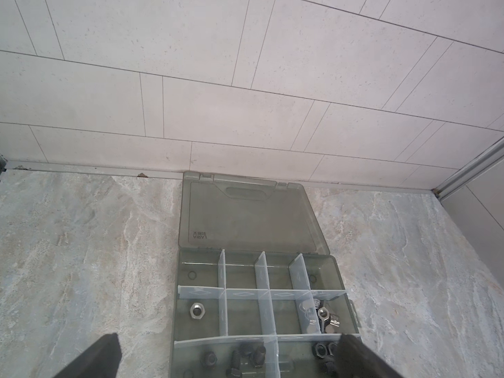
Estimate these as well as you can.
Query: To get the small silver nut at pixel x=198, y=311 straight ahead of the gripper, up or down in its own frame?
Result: Down.
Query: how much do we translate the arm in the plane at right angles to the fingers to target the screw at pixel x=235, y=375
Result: Right 0.6 inches and down 10.2 inches.
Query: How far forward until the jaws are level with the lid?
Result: ~15.6 inches.
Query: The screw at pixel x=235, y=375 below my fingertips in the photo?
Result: Yes.
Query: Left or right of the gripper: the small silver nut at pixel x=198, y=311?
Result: Left.
